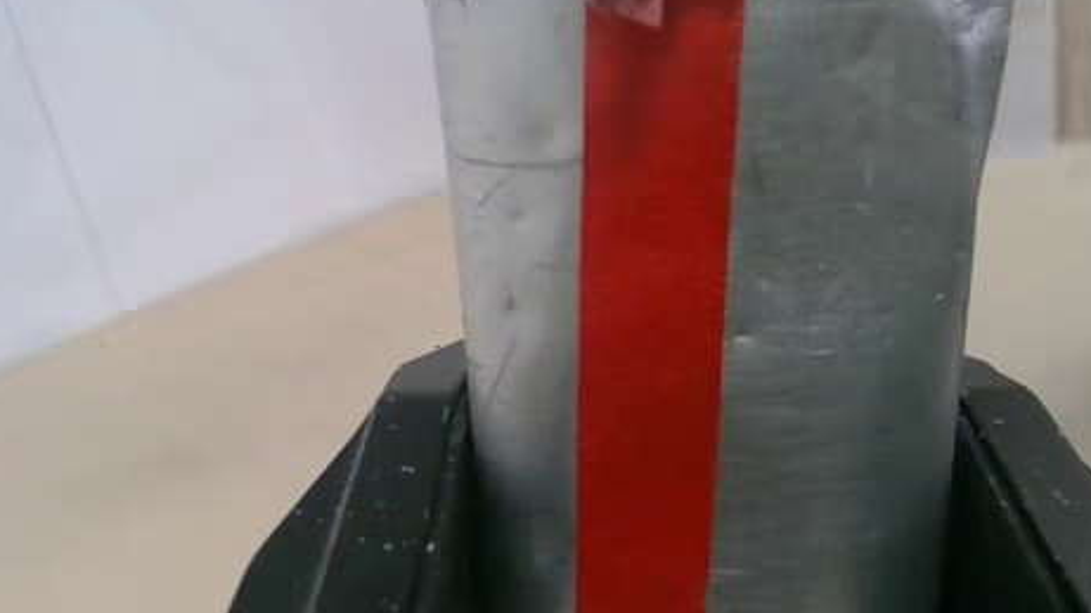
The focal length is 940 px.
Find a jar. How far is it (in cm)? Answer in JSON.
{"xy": [713, 332], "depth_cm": 6.0}
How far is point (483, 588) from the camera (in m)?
0.075
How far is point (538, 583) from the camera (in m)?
0.070
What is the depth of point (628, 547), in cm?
6.5
